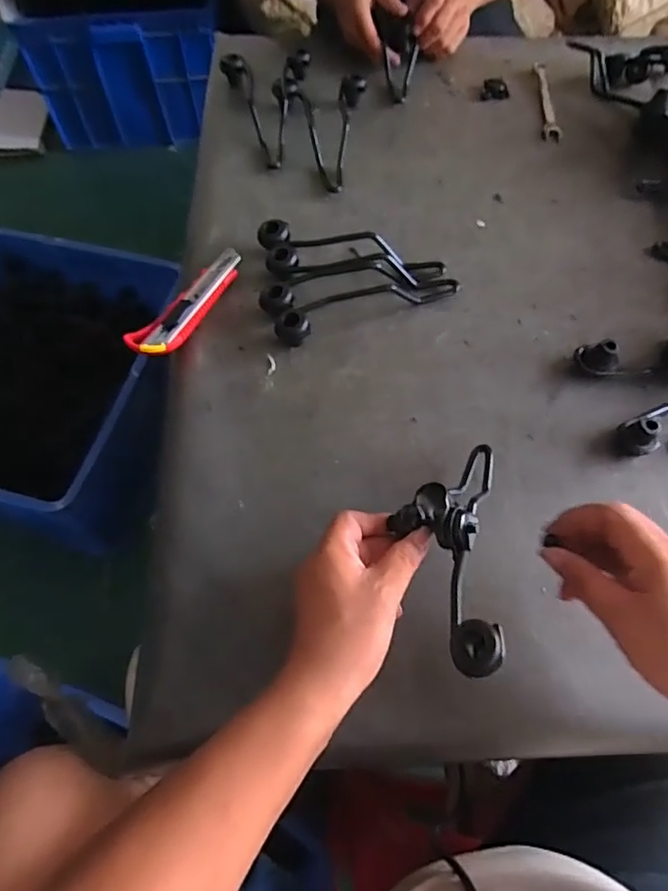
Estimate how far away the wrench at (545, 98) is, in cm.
73.5
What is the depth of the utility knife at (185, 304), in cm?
56.1
